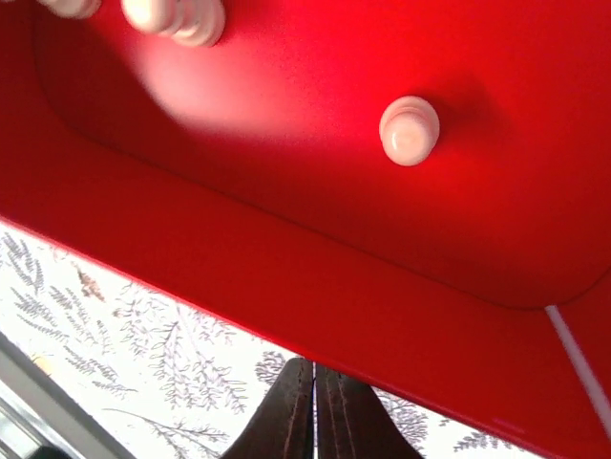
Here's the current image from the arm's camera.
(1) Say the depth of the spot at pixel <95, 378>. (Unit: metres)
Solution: 0.188 m
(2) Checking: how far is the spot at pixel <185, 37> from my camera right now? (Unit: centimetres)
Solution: 10.5 cm
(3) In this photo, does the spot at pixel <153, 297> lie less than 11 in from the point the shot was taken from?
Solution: yes
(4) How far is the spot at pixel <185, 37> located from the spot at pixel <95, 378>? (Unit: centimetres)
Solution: 15.7 cm
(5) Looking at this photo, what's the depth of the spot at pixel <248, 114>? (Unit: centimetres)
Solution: 11.8 cm
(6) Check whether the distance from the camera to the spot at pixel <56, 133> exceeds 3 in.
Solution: yes
